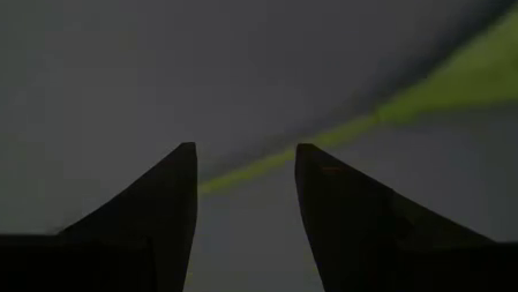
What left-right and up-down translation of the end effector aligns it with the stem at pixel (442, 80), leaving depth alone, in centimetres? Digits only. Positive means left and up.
[-7.8, 1.0]
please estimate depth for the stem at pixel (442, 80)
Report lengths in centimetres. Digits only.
14.5
